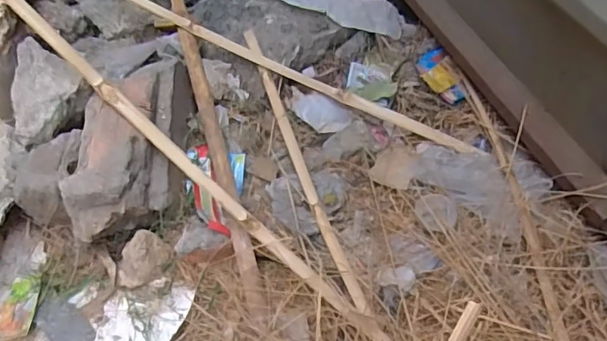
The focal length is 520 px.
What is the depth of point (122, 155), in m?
0.853
